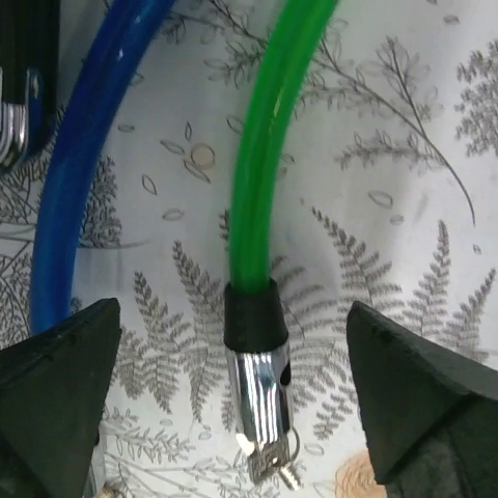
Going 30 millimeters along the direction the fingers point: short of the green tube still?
no
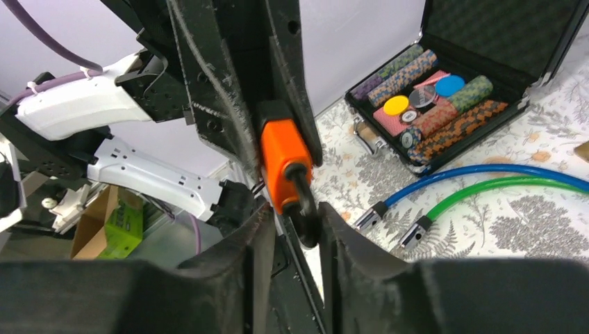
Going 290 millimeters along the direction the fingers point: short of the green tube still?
no
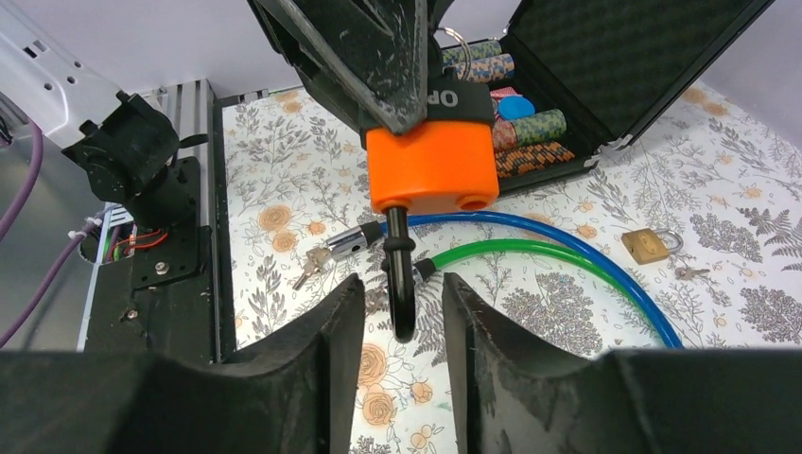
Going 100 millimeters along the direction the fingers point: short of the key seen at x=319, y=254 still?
yes
